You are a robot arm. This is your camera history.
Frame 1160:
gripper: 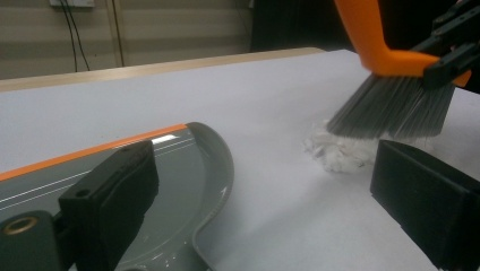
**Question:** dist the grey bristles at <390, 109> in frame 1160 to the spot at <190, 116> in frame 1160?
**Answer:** ~209 mm

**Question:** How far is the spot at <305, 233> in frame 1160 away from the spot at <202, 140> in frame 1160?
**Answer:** ~124 mm

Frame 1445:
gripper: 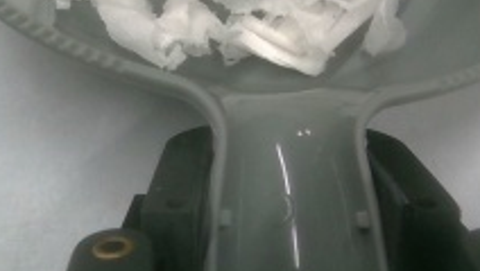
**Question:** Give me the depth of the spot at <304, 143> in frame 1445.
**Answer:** ~91 mm

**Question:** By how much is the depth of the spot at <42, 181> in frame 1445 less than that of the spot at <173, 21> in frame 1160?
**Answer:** 1324 mm

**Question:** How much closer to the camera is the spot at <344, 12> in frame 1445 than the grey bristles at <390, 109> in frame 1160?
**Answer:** 84 mm

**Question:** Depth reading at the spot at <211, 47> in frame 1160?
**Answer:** ~1677 mm

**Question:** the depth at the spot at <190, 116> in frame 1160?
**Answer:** ~297 mm

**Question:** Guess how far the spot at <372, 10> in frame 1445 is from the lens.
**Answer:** ~131 mm

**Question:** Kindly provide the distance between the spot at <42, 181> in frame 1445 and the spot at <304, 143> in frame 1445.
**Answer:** ~62 mm

